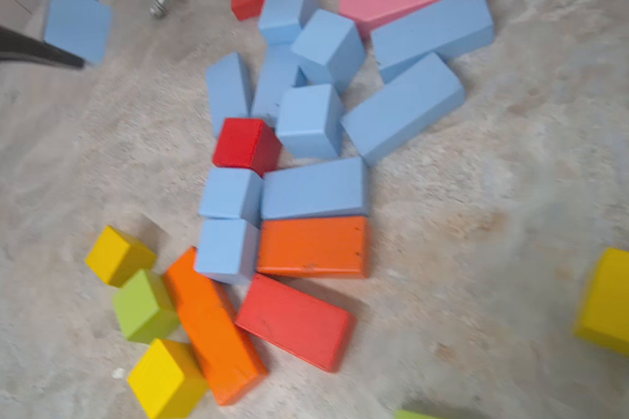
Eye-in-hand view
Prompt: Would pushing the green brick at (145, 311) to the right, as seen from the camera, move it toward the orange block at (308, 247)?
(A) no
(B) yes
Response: B

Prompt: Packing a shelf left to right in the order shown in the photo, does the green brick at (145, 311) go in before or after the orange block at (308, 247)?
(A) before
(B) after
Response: A

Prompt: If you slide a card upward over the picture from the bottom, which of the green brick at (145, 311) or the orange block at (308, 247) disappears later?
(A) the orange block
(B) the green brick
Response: A

